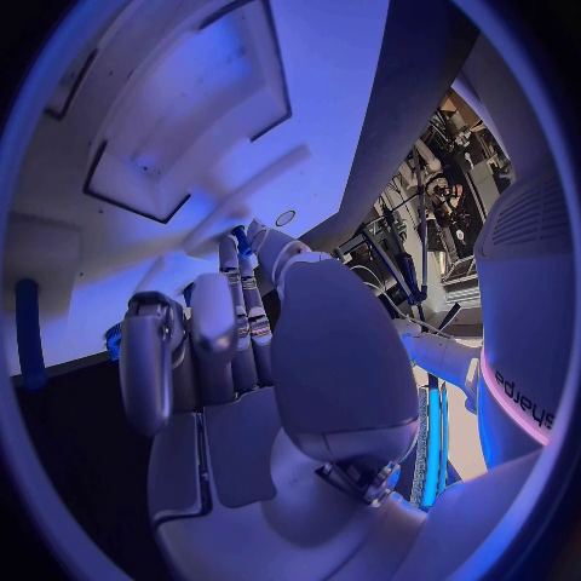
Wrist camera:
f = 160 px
how far is it the surface at x=199, y=262 to the surface at x=298, y=108
128 millimeters
Has the surface at x=153, y=274 got more than 200 millimeters of space between it and the camera? Write 1 for yes and 0 for no.
0
What's the distance to the surface at x=234, y=225 from the camera position?
123 millimeters
Need to know the nearer one: the surface at x=252, y=199 or the surface at x=199, y=262.
the surface at x=252, y=199
Estimate the true distance between the surface at x=222, y=148 and the surface at x=252, y=199.
56 millimeters
The surface at x=222, y=148 — depth?
52 millimeters
Guess how far the surface at x=172, y=213 is from the lens.
59 millimeters
